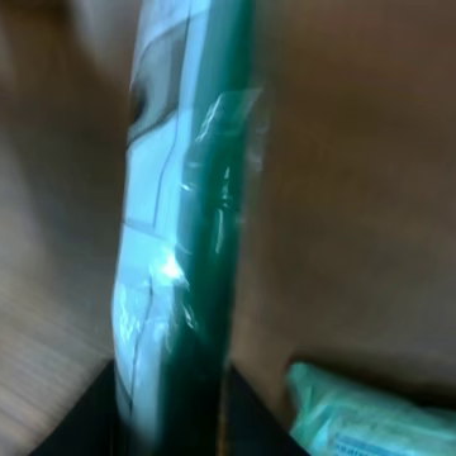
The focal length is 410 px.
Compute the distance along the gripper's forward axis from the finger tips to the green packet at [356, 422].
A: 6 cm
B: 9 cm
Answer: B
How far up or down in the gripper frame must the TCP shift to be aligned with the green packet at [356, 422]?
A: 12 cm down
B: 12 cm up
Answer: A
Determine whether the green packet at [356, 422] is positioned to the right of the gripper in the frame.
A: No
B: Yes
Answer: B
